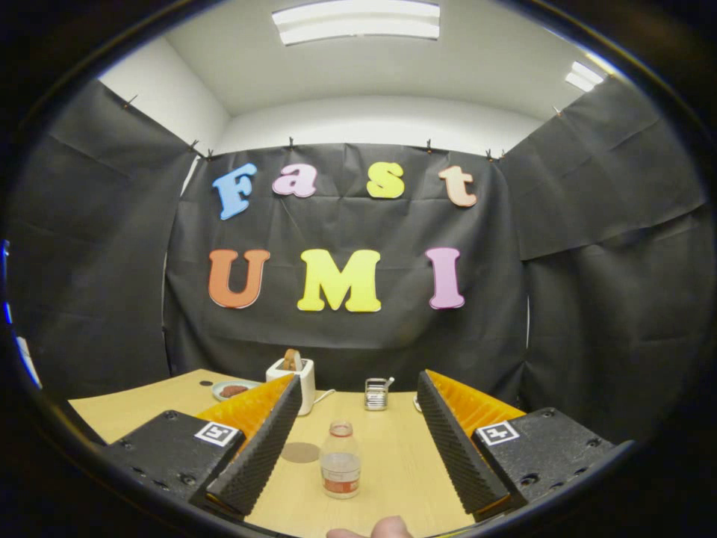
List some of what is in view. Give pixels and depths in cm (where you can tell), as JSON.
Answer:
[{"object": "white toaster", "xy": [307, 384], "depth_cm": 62.4}, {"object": "small plate", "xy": [233, 389], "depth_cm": 69.9}, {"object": "small clear bottle", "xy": [340, 459]}, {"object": "small metal rack", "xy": [376, 393], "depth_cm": 67.5}, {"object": "round brown coaster", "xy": [300, 452], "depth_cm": 39.0}, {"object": "wooden table", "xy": [390, 448], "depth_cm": 42.2}]

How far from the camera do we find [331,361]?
90.8 cm

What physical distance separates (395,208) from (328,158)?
526mm

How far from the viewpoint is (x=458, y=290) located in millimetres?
976

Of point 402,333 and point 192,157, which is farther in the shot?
point 192,157

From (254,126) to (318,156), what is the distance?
1431mm

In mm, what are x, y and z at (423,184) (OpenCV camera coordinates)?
(335, -505, 1165)

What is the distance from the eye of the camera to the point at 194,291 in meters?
1.048

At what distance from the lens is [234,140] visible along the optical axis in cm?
189.9

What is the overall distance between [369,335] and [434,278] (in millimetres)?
382

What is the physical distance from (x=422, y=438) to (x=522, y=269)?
37.34 inches

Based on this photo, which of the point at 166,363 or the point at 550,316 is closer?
the point at 550,316

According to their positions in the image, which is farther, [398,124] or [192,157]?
[398,124]

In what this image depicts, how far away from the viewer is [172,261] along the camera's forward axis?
1.067 meters

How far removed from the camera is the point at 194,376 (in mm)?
757

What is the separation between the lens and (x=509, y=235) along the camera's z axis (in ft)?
3.415

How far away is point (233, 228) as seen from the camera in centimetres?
115.5

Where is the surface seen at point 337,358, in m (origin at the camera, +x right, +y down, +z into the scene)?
(-0.085, 0.406, 0.911)
